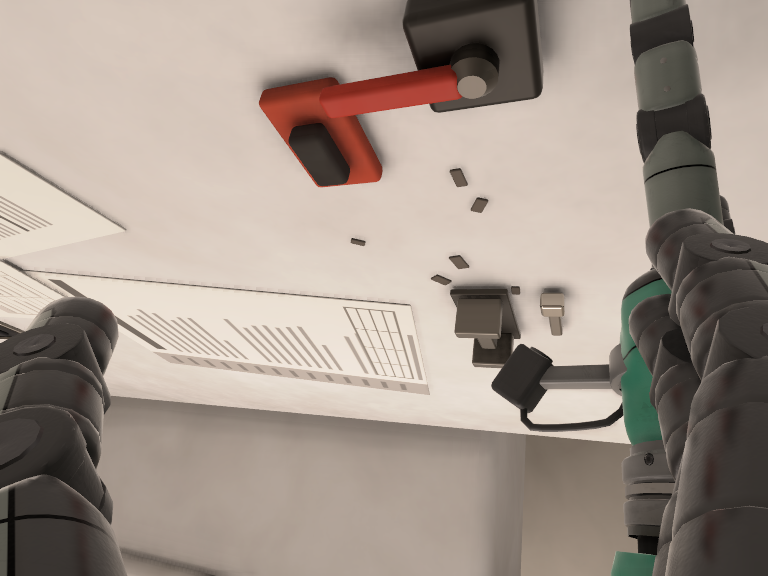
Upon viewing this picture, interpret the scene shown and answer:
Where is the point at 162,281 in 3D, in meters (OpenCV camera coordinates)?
(-0.326, -0.010, 0.741)

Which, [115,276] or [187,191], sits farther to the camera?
[115,276]

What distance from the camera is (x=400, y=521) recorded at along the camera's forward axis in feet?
4.592

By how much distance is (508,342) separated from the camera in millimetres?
669

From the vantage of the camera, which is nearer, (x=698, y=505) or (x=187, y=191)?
(x=698, y=505)

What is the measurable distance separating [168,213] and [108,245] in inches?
6.34

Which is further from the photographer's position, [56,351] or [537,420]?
[537,420]

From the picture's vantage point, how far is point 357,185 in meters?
0.454

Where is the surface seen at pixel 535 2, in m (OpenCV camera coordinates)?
(0.078, -0.146, 0.258)

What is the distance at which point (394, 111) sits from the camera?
367mm

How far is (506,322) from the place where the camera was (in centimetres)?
64.7

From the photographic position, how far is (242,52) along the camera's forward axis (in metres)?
0.341

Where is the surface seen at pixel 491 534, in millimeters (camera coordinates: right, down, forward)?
(288, 661, 1348)

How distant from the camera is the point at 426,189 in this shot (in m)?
0.443

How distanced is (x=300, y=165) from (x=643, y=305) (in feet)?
1.181

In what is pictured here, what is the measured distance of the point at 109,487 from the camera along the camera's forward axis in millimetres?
1784

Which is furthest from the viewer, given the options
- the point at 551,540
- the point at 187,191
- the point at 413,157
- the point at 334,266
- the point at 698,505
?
the point at 551,540

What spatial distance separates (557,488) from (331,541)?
4.630 feet

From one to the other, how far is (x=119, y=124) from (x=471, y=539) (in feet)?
4.209

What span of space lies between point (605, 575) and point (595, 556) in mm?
78

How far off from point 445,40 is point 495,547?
1.416 m

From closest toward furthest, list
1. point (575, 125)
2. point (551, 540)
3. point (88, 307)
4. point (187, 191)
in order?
1. point (88, 307)
2. point (575, 125)
3. point (187, 191)
4. point (551, 540)

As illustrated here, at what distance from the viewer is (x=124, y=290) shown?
2.602 ft
